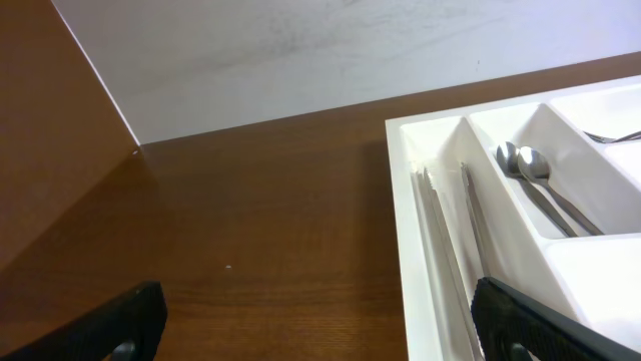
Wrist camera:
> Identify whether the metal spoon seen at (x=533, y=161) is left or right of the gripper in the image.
Right.
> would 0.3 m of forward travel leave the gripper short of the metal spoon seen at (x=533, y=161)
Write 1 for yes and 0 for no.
0
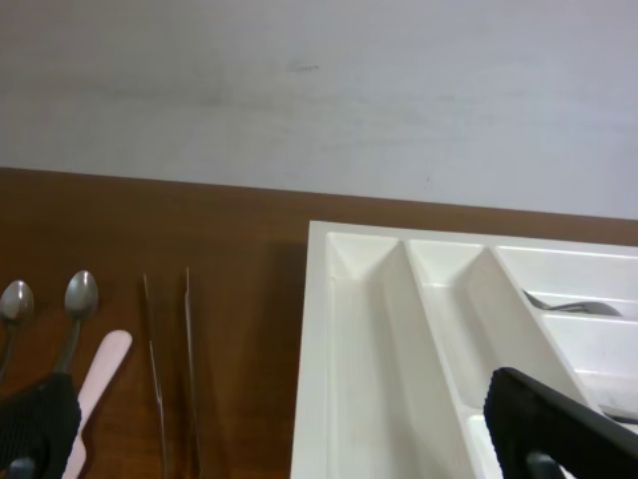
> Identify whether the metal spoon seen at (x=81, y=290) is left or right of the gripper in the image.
Left.
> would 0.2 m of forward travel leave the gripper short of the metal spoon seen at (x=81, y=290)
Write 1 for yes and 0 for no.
1
